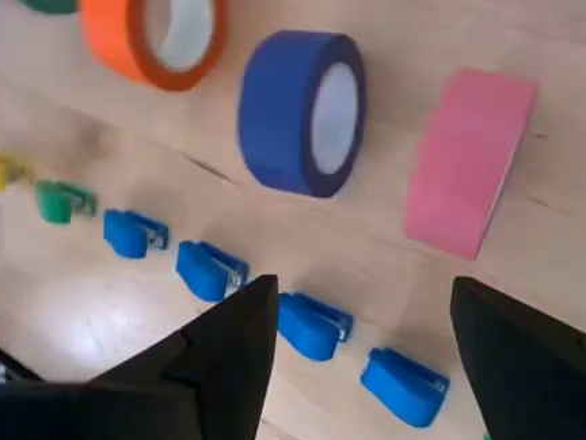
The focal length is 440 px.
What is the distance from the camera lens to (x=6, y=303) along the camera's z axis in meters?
0.376

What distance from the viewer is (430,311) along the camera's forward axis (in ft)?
0.647

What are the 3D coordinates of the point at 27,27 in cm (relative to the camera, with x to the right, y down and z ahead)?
(-16.3, -11.9, 28.5)

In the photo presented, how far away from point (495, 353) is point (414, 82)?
12.8 cm

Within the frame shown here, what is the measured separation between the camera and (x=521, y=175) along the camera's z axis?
16.6cm

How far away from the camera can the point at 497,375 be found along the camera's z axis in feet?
0.264

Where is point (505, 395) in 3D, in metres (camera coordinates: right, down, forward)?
(0.039, 0.033, 0.078)

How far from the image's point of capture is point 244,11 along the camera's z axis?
0.686ft

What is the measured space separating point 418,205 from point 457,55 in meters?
0.076

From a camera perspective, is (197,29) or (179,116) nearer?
(197,29)

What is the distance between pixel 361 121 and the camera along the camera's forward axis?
19.1 cm

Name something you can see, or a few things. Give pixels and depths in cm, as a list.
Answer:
- blue roll (304,93): 14.0 cm

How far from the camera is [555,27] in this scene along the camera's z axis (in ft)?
0.492

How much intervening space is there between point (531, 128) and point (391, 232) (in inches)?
2.83

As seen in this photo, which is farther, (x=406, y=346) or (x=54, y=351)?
(x=54, y=351)

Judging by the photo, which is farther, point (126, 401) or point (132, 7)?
point (132, 7)

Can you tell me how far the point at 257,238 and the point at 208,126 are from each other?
0.063 m

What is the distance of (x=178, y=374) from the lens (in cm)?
6.2
